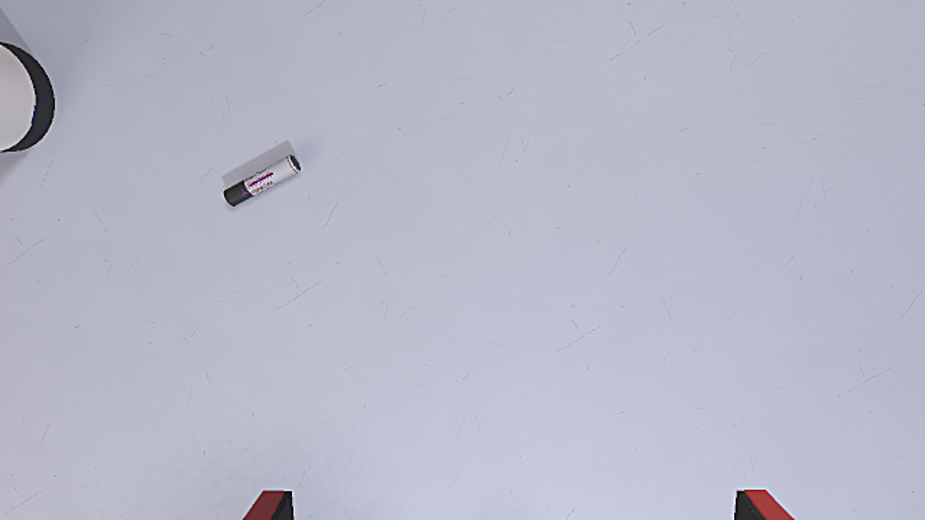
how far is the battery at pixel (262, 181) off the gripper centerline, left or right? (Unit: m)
That's 0.125 m left.
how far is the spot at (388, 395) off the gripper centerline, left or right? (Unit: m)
That's 0.059 m left.
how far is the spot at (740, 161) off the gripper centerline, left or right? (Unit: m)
That's 0.138 m right.
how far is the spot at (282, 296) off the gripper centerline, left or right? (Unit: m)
That's 0.120 m left.
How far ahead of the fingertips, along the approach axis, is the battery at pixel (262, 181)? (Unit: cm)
That'd be 20.7 cm.
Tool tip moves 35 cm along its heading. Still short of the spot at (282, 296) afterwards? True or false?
false
